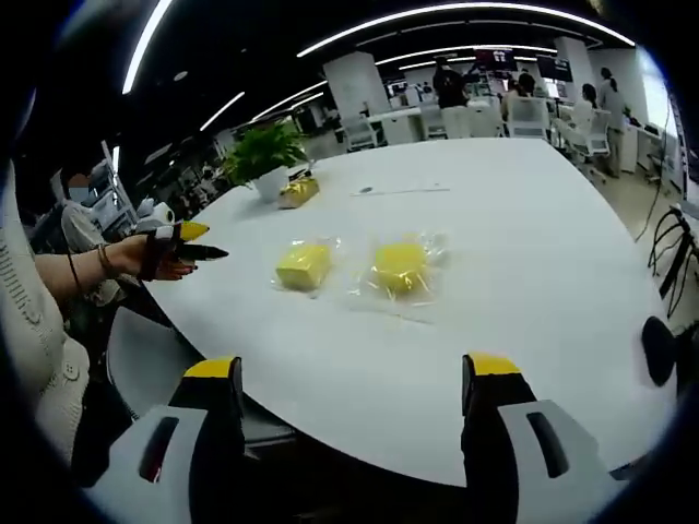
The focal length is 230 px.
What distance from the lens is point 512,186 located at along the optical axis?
453mm

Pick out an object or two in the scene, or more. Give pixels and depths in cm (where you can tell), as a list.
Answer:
- square block [303, 265]: 39.0 cm
- chair [149, 349]
- round block [401, 265]: 31.6 cm

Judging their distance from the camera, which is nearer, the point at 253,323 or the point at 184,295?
the point at 253,323

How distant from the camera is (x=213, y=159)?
465.5 centimetres

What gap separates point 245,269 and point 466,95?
3.026m

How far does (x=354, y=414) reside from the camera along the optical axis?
207 millimetres

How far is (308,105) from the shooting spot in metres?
4.700

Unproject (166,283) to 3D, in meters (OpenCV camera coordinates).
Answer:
(-0.737, 0.100, 0.700)

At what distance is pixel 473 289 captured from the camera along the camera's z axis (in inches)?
11.17

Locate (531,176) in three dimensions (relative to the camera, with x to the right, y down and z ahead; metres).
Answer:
(0.500, -0.228, 0.465)

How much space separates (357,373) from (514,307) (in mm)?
214

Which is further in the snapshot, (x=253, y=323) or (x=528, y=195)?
(x=528, y=195)

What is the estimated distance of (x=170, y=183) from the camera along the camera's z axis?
4196mm

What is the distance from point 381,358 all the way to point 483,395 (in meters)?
0.200

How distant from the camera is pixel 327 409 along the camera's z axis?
21.9cm

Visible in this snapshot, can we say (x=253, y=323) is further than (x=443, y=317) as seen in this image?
Yes

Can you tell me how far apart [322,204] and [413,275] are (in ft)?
1.566

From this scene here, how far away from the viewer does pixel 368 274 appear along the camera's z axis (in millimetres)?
382
